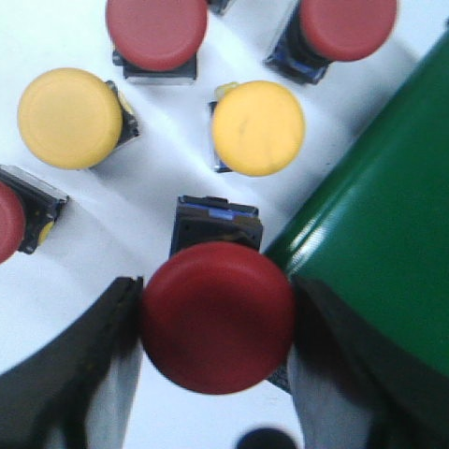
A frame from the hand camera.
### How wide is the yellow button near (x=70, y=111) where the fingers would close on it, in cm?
It's about 3.8 cm across.

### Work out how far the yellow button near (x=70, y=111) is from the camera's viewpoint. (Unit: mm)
Close to 175 mm.

